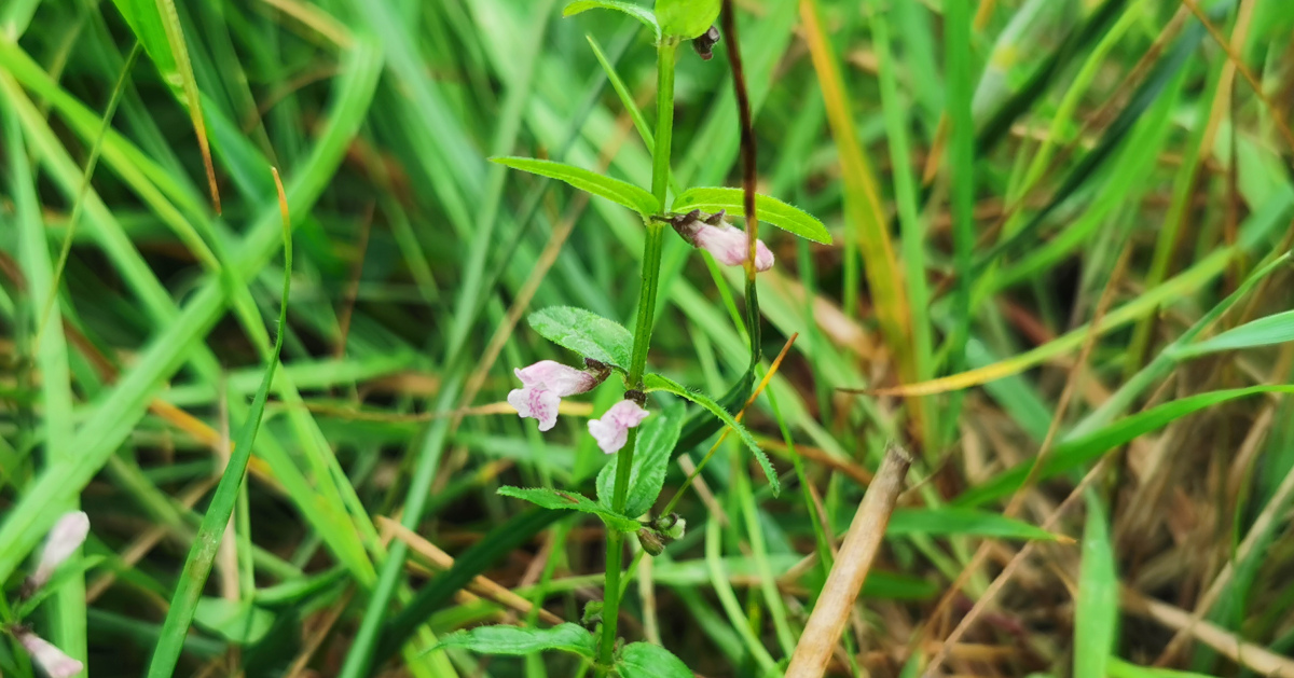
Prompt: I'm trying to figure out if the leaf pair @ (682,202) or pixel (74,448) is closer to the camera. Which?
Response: the leaf pair @ (682,202)

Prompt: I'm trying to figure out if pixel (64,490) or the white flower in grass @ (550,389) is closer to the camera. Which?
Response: the white flower in grass @ (550,389)

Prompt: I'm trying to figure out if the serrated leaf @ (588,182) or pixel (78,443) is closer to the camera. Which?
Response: the serrated leaf @ (588,182)

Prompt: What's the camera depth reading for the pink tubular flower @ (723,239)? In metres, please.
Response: Depth: 0.152 m.

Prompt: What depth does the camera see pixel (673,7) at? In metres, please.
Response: Depth: 0.138 m.

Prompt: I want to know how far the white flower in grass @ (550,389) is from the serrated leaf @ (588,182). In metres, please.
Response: It's about 0.031 m.

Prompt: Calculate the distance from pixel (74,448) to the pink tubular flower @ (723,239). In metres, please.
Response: Around 0.144 m, point to point.

